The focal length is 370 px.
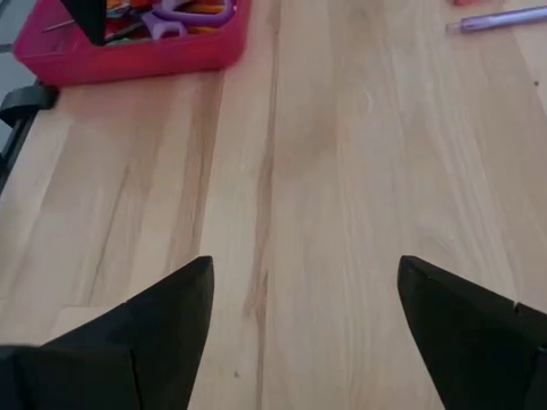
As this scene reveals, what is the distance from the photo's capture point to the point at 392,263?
0.221m

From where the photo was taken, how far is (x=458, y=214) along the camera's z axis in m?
0.228

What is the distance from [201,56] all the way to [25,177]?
181 mm

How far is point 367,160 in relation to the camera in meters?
0.258

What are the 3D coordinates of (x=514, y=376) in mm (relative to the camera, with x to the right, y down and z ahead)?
(41, 29, 63)

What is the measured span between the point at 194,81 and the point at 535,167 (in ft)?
0.881

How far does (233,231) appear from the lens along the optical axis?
0.249 m

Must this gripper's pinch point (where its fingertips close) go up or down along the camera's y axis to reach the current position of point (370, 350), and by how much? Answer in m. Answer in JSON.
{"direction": "down", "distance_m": 0.060}

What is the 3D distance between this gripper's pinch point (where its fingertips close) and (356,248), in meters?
0.127

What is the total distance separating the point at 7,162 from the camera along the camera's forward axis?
1.054ft

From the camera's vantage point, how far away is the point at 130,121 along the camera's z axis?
1.042 feet

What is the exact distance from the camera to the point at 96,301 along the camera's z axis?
0.794 ft

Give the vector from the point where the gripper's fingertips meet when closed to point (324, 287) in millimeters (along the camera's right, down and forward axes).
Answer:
(21, 30, 112)

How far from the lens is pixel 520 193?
22.8cm

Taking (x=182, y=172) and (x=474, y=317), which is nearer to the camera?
(x=474, y=317)

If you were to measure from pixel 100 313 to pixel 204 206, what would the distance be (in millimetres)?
98

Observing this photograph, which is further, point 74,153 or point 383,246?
point 74,153

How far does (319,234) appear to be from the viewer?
0.780ft

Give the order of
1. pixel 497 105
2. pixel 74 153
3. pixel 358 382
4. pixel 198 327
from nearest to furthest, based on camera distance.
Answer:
pixel 198 327
pixel 358 382
pixel 497 105
pixel 74 153

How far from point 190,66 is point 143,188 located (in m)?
0.122

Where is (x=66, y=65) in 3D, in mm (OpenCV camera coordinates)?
(-187, -126, 328)

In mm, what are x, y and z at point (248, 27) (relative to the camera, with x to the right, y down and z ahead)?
(-23, -168, 350)

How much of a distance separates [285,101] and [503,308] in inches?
9.85

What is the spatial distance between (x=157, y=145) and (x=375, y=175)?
0.173 meters

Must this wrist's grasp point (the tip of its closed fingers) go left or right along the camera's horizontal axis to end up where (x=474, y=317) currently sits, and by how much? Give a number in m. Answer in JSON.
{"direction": "right", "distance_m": 0.030}

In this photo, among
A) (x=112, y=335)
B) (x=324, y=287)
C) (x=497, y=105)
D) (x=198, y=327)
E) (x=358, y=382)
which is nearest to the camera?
(x=112, y=335)

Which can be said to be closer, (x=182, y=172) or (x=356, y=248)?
(x=356, y=248)
